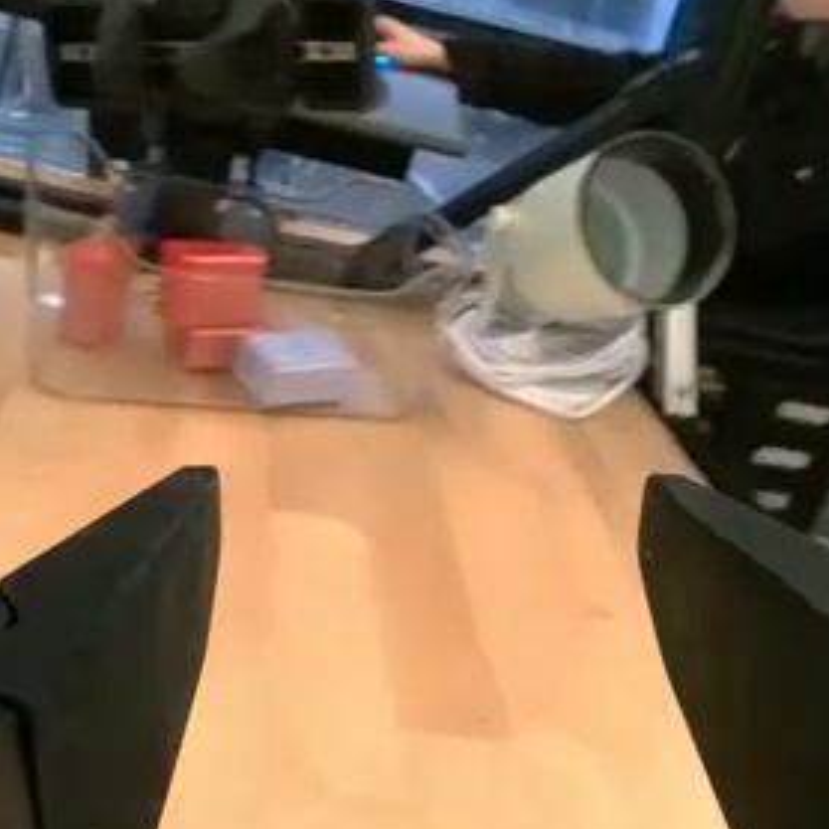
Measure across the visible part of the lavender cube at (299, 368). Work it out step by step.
Actual size ≈ 7.3 cm
Edges: (234, 372), (356, 365)
Size in the image = √((356 - 234)² + (372 - 365)²) = 122 px
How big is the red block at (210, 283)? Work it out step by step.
Actual size ≈ 5.9 cm
Edges: (162, 283), (263, 283)
Size in the image = 263 - 162 = 101 px
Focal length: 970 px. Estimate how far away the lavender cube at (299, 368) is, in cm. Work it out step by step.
Distance = focal length × actual size / size in the image = 970 × 7.3 / 122 = 58.0 cm
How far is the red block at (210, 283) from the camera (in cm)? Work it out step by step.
Distance = focal length × actual size / size in the image = 970 × 5.9 / 101 = 56.7 cm
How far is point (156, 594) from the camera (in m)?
0.081
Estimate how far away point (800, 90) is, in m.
0.927
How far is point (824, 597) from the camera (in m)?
0.074
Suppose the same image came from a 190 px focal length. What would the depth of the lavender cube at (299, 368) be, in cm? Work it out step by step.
Distance = focal length × actual size / size in the image = 190 × 7.3 / 122 = 11.4 cm
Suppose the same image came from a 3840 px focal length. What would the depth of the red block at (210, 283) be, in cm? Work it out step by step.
Distance = focal length × actual size / size in the image = 3840 × 5.9 / 101 = 224.3 cm
